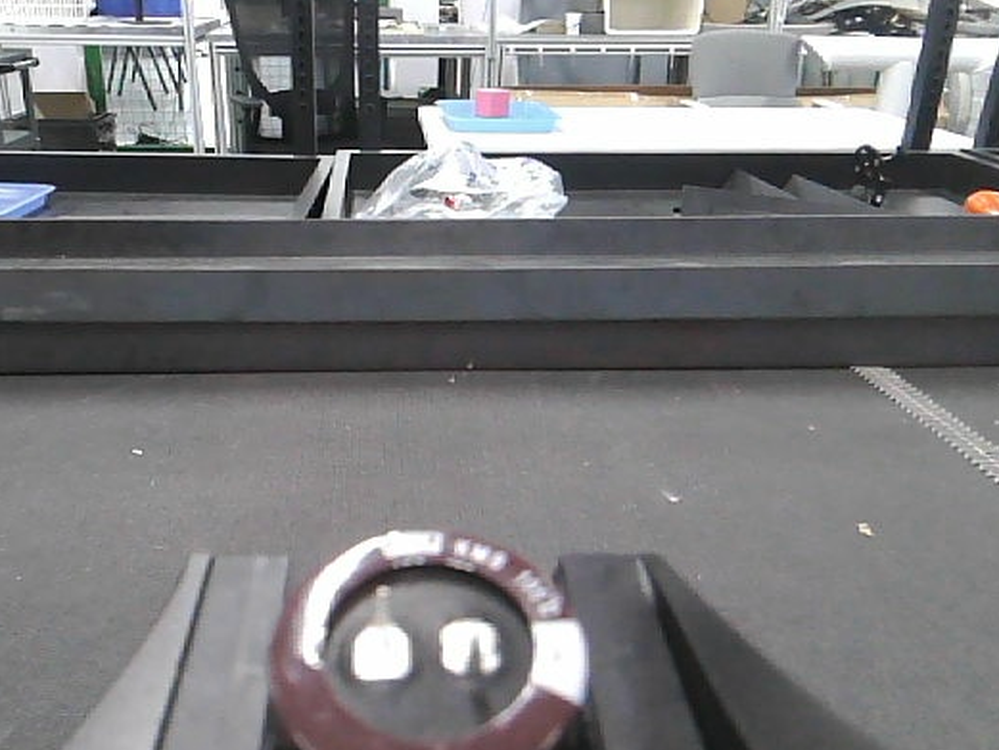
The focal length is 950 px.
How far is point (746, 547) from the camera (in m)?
0.495
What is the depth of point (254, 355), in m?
0.688
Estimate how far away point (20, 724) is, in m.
0.377
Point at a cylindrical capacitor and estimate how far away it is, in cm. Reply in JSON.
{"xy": [430, 655], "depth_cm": 9.0}
